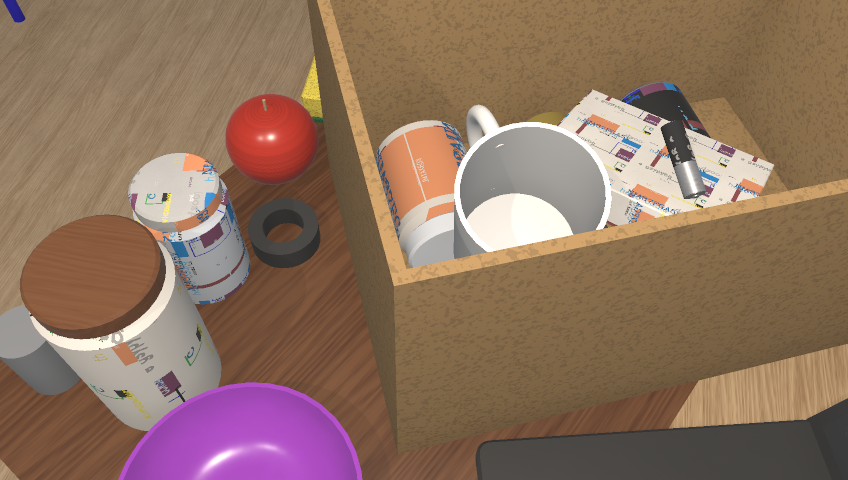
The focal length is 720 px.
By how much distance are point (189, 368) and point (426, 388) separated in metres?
0.15

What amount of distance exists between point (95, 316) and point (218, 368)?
0.14 meters

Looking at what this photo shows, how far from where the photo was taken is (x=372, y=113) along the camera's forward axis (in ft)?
1.88

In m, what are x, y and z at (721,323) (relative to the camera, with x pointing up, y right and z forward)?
(-0.050, 0.178, 0.431)

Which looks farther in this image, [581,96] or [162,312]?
[581,96]

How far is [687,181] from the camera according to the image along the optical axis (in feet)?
1.50

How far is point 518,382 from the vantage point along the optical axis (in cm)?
42.5

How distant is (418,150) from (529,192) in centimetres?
9.2

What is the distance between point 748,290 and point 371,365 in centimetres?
25.4

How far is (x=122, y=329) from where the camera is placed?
378 millimetres

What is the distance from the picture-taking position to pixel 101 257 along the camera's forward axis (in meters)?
0.39

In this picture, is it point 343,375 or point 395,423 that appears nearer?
point 395,423

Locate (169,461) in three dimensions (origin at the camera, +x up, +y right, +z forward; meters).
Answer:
(-0.140, -0.161, 0.455)

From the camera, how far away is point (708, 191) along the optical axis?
0.47 m

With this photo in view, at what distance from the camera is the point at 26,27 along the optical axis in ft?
6.03

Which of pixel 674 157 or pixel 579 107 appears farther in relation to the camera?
pixel 579 107

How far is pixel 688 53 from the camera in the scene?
24.01 inches
